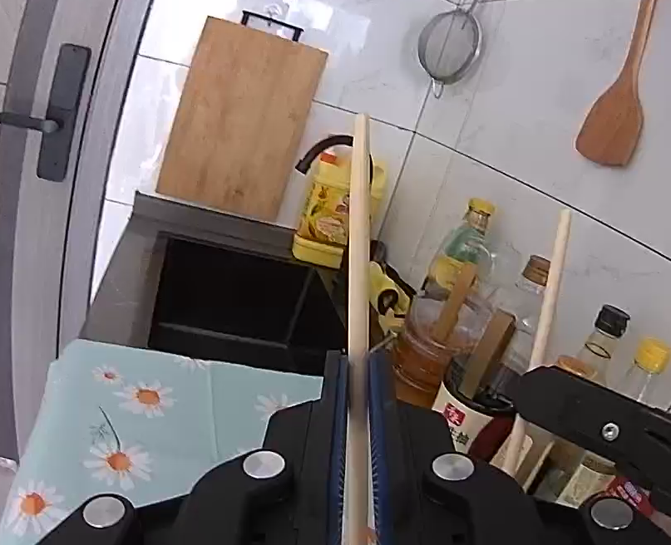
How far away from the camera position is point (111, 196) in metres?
0.988

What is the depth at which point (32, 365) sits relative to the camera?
1105 mm

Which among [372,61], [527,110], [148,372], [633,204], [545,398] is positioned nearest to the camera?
[545,398]

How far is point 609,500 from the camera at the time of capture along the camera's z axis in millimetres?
68

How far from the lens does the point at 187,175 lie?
38.36 inches

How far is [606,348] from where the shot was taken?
1.435 feet

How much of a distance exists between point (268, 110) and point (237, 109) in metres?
0.062

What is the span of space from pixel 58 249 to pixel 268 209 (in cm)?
47.7

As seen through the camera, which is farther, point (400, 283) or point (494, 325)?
point (400, 283)

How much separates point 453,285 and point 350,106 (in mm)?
540

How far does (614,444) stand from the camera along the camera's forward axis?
124 millimetres

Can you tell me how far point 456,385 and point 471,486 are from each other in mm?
472

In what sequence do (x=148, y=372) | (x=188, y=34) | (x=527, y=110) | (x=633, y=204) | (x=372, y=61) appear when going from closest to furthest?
1. (x=633, y=204)
2. (x=148, y=372)
3. (x=527, y=110)
4. (x=188, y=34)
5. (x=372, y=61)

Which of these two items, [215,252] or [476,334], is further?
[215,252]

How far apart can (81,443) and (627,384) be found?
49.6cm

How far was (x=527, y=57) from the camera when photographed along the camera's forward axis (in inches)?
27.94

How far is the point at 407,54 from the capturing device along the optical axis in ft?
3.240

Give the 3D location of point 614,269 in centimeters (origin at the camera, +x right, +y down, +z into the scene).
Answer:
(30.4, 0.0, 50.3)

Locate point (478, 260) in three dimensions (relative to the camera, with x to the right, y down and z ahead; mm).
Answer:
(185, -15, 649)

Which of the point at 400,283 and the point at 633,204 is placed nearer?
the point at 633,204

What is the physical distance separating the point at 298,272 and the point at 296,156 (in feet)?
0.767

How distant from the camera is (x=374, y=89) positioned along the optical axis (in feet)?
3.302

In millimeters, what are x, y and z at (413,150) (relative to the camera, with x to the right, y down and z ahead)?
(164, -255, 1052)
